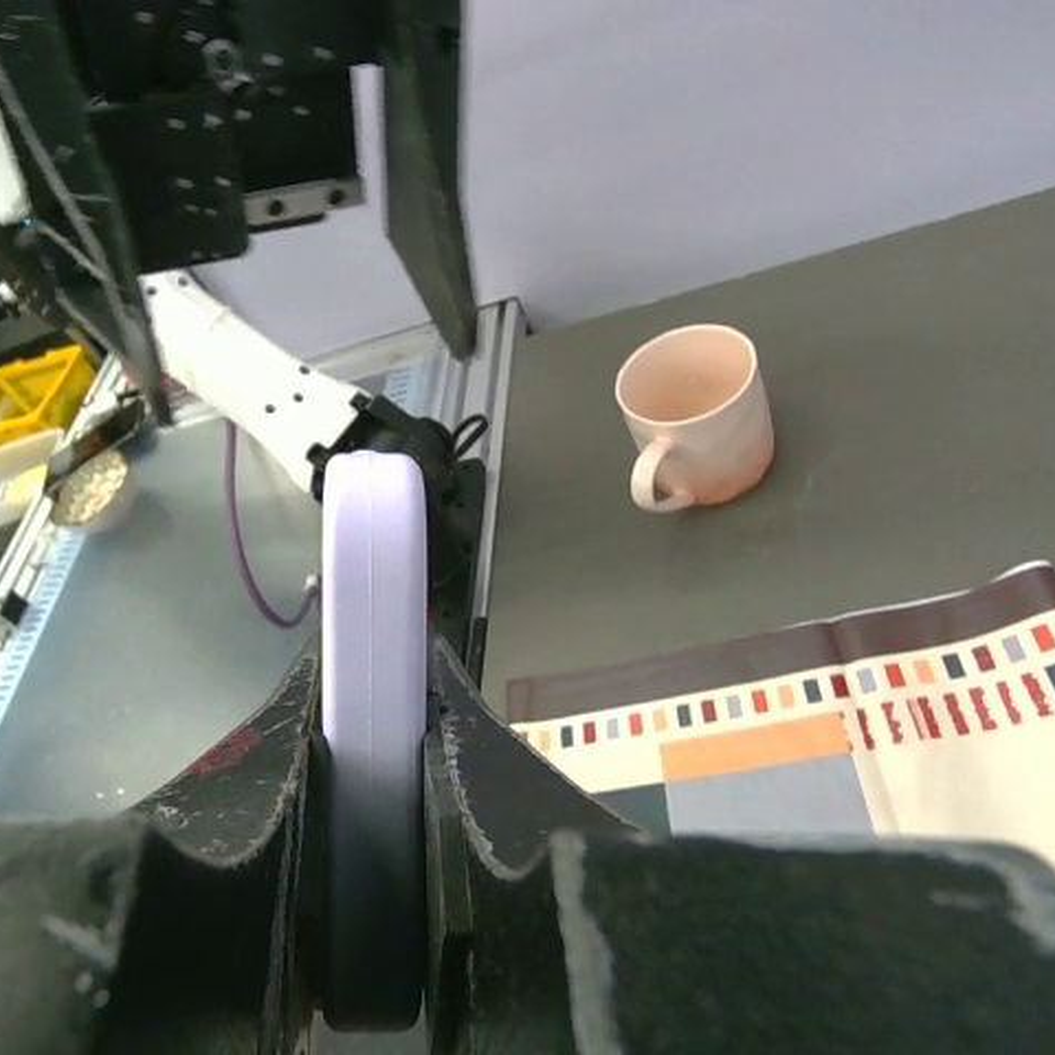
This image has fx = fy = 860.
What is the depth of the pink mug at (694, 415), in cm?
56.5
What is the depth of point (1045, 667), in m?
0.418
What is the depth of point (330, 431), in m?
0.546
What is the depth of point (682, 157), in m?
0.690
